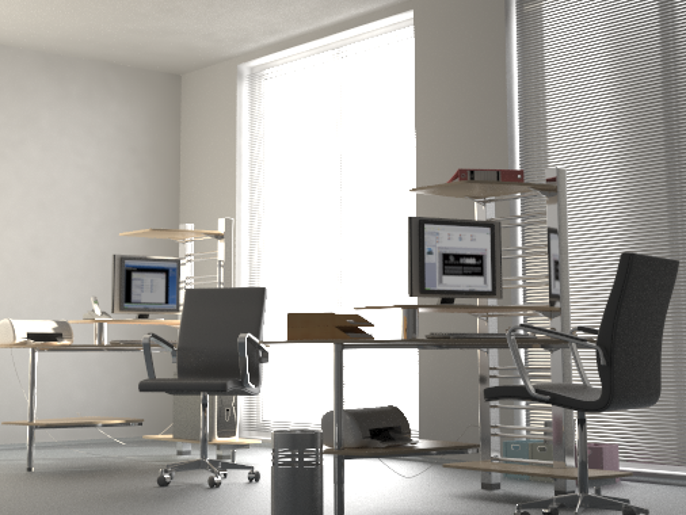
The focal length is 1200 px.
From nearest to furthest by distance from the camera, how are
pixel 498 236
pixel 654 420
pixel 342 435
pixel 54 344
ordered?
1. pixel 342 435
2. pixel 498 236
3. pixel 654 420
4. pixel 54 344

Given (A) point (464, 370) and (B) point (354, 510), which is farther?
(A) point (464, 370)

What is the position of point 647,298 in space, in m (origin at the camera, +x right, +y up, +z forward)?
(1.18, -0.16, 4.69)

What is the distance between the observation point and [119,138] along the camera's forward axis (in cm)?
959

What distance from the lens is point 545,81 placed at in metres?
7.07

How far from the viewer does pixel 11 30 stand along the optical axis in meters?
8.58

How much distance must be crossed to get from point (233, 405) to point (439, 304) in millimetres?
2337

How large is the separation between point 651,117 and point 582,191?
0.60 m

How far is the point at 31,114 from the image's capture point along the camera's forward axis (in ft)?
29.8

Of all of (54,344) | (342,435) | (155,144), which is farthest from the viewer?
(155,144)

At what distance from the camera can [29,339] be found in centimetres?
732

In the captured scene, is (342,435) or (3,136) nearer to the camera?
(342,435)

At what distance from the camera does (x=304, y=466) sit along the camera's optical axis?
473 cm

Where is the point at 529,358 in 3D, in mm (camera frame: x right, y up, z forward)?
(1091, -589, 7080)

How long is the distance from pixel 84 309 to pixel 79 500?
379cm

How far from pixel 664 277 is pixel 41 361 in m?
5.57

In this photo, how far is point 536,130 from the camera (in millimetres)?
7115

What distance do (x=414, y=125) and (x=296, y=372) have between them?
2.01m

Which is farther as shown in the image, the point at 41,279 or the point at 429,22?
the point at 41,279

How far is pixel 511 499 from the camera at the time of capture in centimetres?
564

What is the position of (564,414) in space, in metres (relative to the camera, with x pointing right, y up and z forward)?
(1.04, -0.73, 5.71)

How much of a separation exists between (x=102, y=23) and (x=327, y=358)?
9.40 feet

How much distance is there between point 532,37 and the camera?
7.17 metres
